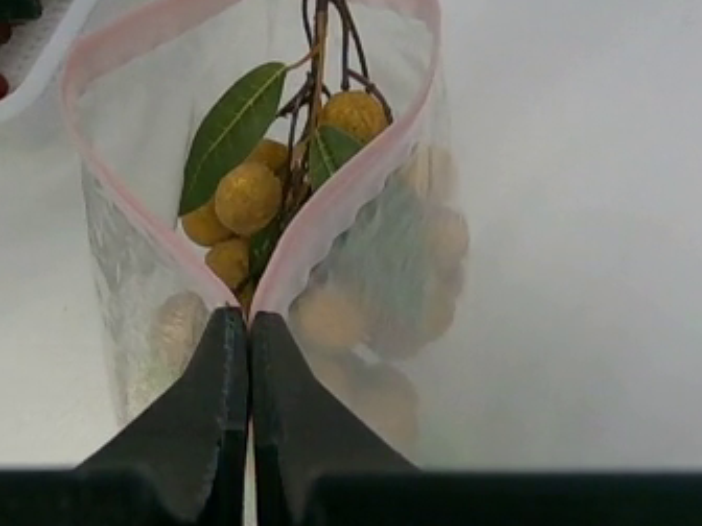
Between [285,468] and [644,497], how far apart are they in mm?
48

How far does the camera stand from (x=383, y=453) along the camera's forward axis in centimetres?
8.5

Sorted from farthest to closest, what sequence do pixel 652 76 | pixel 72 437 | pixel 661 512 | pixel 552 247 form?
pixel 652 76 > pixel 552 247 > pixel 72 437 > pixel 661 512

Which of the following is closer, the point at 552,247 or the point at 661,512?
the point at 661,512

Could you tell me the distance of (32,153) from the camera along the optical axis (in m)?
0.56

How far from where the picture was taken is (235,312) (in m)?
0.14

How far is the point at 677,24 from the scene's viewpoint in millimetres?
603

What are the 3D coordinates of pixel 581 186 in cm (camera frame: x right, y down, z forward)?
(15.0, -5.1, 55.5)

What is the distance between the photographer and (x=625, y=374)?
510 millimetres

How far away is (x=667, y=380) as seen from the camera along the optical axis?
509 millimetres

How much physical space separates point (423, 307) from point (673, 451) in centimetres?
16.2

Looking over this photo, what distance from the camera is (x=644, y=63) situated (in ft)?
1.94

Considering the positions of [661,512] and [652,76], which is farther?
[652,76]

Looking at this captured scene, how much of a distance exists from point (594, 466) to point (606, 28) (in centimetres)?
30.9

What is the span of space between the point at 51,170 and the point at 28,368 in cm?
14.3

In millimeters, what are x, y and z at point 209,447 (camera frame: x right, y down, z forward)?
(-15, 19, 84)

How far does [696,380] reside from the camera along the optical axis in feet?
1.67

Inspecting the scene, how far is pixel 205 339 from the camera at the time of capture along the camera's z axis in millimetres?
124

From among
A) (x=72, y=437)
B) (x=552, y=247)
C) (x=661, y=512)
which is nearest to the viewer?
(x=661, y=512)

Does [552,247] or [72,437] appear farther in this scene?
[552,247]

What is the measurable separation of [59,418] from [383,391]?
0.20 metres

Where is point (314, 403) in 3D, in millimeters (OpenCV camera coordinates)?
(-5, 17, 99)

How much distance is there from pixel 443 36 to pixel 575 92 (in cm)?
10.1
